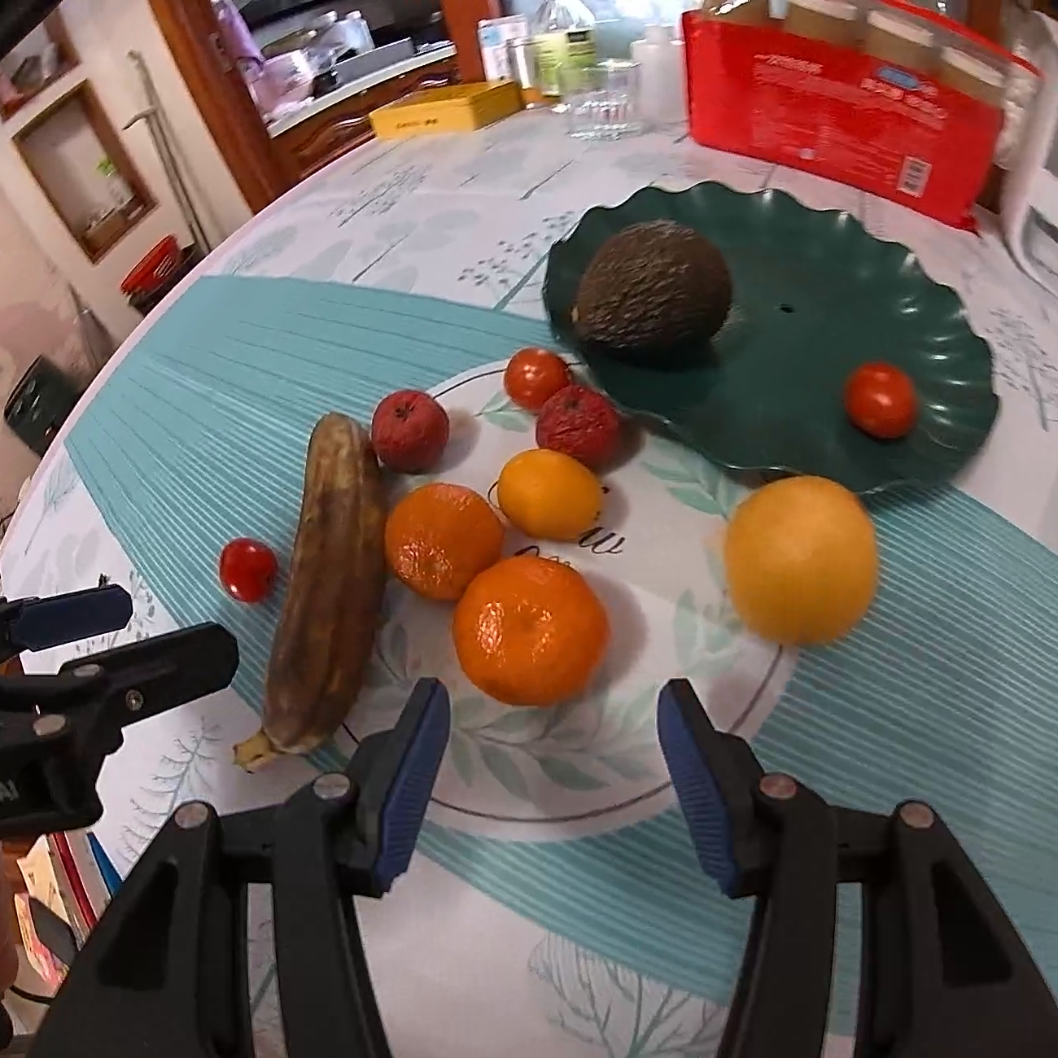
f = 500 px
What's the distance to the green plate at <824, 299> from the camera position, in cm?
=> The depth is 21.7 centimetres.
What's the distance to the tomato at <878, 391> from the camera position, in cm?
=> The depth is 16.3 centimetres.
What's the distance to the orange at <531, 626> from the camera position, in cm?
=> The depth is 13.7 centimetres.
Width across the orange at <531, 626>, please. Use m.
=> About 0.044 metres across.
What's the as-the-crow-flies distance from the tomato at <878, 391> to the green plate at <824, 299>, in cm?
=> It comes to 9.4 centimetres.
